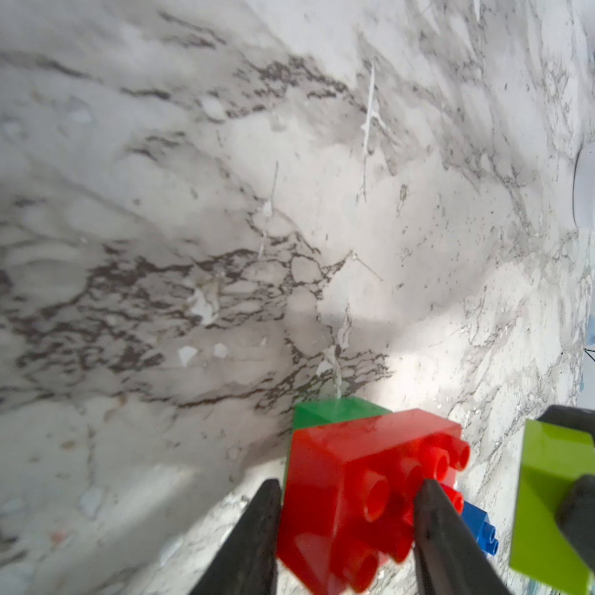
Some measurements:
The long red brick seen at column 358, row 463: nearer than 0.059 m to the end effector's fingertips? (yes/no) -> yes
